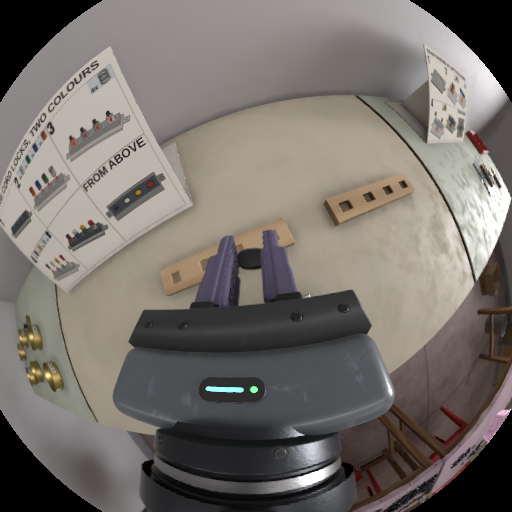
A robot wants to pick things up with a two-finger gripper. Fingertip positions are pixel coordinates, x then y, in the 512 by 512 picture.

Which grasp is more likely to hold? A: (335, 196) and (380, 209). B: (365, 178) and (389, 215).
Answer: B

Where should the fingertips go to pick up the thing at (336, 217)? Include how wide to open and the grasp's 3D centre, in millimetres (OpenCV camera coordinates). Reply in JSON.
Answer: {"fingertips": [[366, 181], [385, 212]], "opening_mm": 63, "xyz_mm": [203, -100, 245]}

